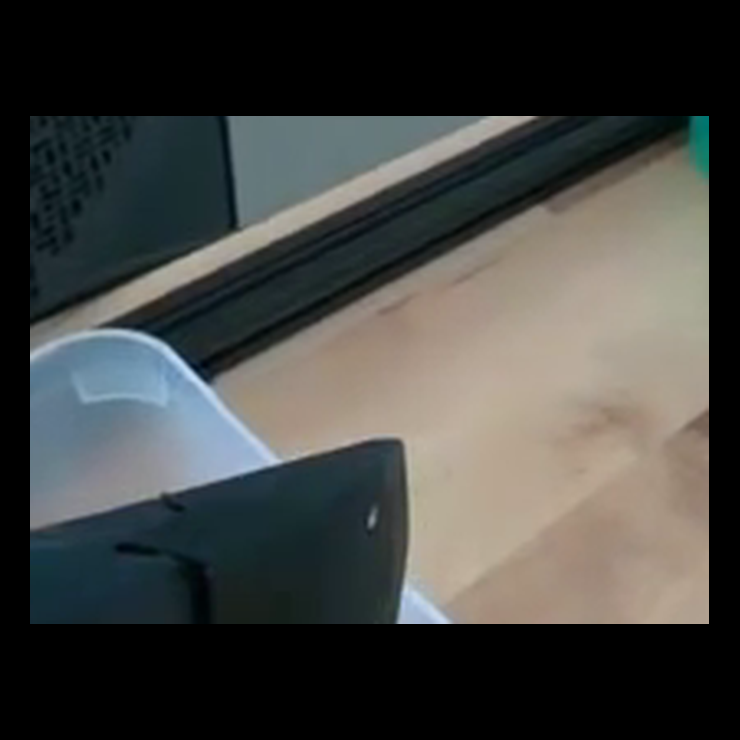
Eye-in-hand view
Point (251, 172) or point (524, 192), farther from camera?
Point (251, 172).
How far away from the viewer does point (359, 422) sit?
Roughly 0.31m from the viewpoint.
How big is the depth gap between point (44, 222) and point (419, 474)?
Something like 0.43m.
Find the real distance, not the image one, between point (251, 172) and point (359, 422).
roughly 1.31m
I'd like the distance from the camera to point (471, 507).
Roughly 0.29m.
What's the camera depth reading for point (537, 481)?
Around 0.30m.
